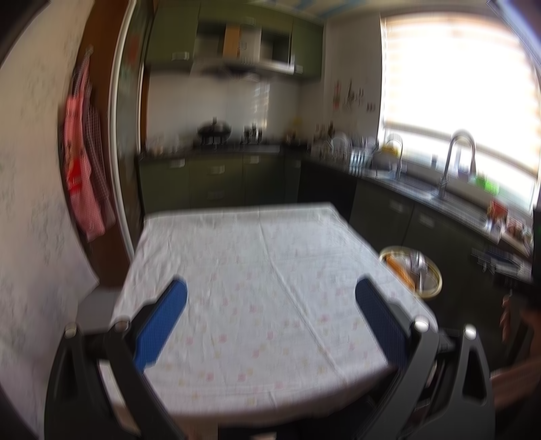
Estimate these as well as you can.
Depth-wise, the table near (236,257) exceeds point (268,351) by 20.6 cm.
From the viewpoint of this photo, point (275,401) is 18.4 cm away.
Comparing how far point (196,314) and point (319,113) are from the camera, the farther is point (319,113).
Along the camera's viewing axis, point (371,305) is 8.8 cm out.
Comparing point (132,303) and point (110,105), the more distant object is point (110,105).
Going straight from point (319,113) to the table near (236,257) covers 202.2 cm.
